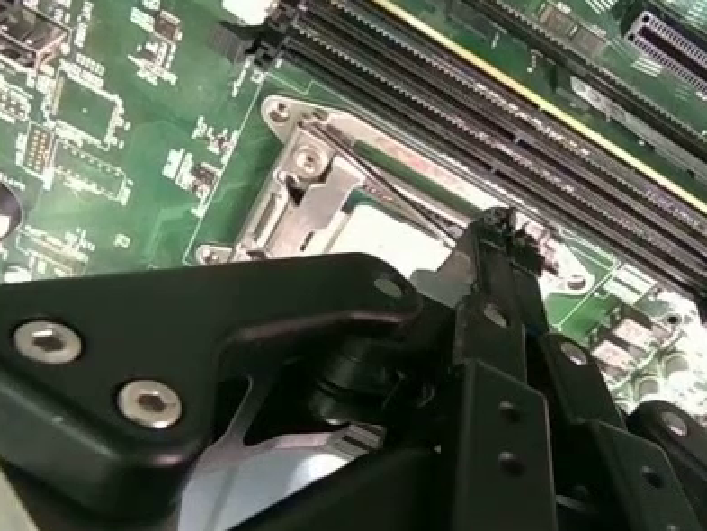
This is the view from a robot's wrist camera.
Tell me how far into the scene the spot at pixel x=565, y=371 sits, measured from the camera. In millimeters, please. Looks like 116 mm.
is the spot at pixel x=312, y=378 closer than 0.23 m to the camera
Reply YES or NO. YES
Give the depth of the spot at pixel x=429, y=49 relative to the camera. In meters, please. 0.165 m or so.
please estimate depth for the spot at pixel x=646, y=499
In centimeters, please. Looks like 8.2 cm.
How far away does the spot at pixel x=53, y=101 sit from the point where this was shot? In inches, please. Close to 8.0 in.
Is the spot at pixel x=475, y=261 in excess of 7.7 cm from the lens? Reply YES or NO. YES
